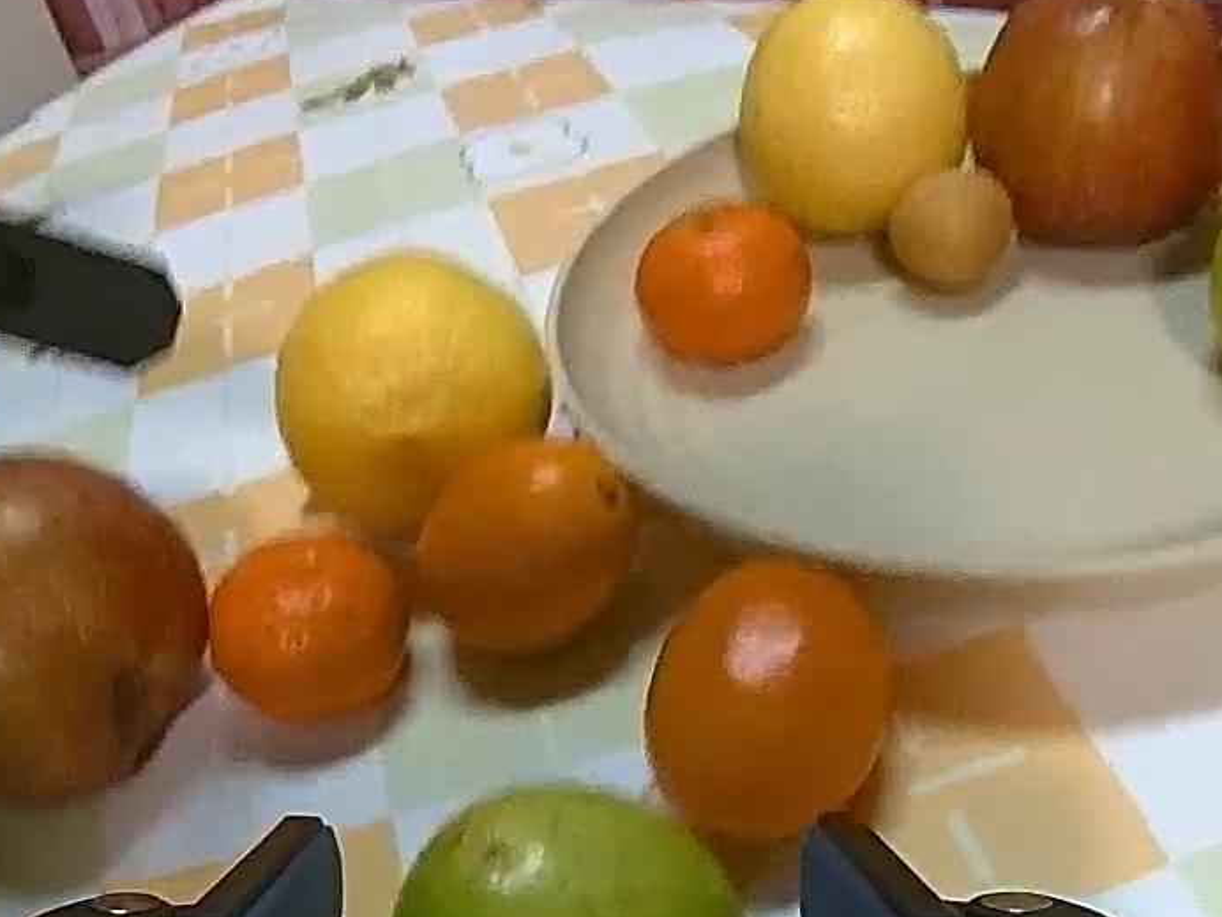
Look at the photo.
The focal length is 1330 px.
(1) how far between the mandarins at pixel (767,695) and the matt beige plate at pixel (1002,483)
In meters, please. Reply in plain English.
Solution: The distance separating the mandarins at pixel (767,695) and the matt beige plate at pixel (1002,483) is roughly 0.085 meters.
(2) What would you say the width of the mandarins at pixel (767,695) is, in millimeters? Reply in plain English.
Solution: Edge to edge, the mandarins at pixel (767,695) spans 35 millimeters.
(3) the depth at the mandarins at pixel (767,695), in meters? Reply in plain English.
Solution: The distance between the lens and the mandarins at pixel (767,695) is 0.183 meters.
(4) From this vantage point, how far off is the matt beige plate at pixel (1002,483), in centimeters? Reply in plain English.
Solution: The distance between the lens and the matt beige plate at pixel (1002,483) is 24.1 centimeters.
